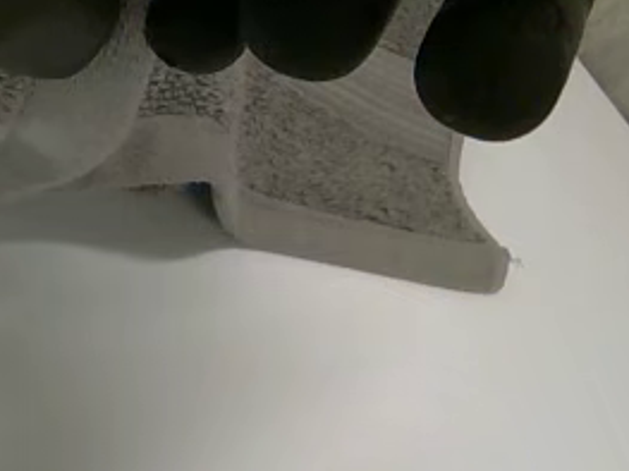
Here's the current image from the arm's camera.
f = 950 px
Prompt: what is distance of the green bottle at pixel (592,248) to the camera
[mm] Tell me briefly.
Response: I can't find the green bottle in this picture.

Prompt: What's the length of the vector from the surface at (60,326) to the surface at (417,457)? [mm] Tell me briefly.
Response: About 127mm.

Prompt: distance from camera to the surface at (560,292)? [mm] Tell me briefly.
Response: 447mm or so.

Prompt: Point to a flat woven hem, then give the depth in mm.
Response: (391,237), 362mm

